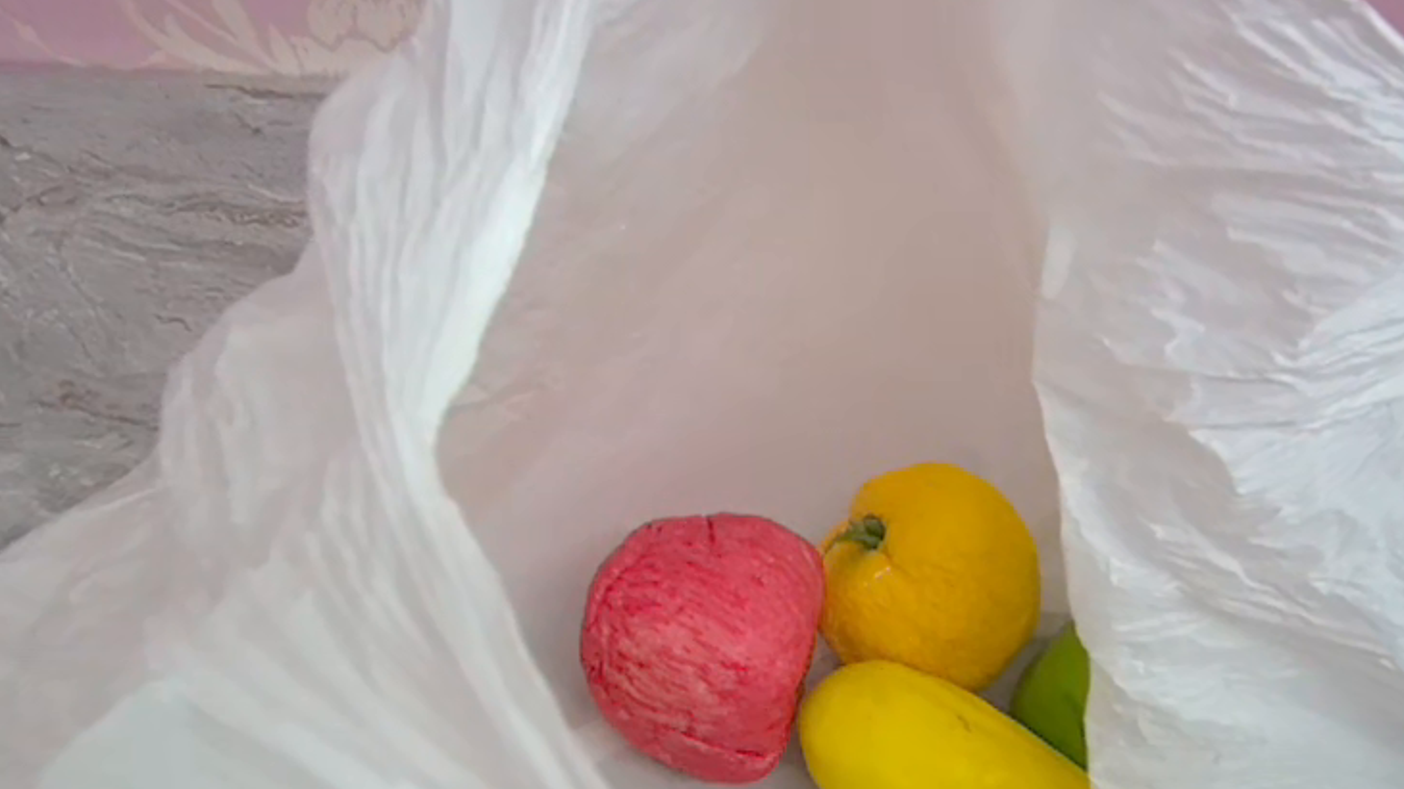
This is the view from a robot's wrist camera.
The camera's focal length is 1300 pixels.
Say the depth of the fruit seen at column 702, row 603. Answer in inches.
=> 13.2
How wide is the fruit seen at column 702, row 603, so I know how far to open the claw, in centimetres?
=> 6.0
